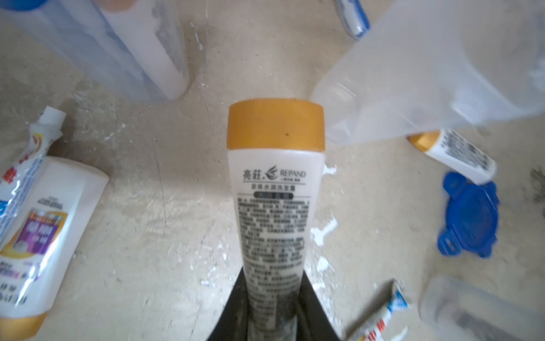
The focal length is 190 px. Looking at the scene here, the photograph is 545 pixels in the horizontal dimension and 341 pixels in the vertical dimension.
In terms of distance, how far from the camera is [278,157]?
69 mm

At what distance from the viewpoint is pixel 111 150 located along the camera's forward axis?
6.40 inches

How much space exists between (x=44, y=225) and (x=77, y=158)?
2.02 inches

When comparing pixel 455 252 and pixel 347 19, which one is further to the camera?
pixel 455 252

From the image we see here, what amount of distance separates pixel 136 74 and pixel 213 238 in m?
0.136

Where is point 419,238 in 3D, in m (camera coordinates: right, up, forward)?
(0.189, -0.083, 0.242)

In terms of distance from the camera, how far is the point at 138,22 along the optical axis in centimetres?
8.5

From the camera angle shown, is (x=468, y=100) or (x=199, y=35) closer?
(x=468, y=100)

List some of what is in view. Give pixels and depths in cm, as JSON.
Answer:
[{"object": "open cup", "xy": [427, 73], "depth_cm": 8.4}, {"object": "lidded cup", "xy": [118, 44], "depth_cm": 9.1}, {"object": "held bottle", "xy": [276, 207], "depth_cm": 6.9}]

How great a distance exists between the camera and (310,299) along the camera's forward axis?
71mm

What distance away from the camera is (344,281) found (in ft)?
0.703

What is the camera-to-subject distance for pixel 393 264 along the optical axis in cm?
23.1

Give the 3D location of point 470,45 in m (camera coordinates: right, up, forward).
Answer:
(0.075, 0.044, 0.072)

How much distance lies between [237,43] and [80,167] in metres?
0.166

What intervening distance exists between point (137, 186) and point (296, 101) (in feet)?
0.531

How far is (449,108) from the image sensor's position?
0.084m

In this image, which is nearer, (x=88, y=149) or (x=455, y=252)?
(x=88, y=149)

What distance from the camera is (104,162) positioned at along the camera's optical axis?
0.528 feet
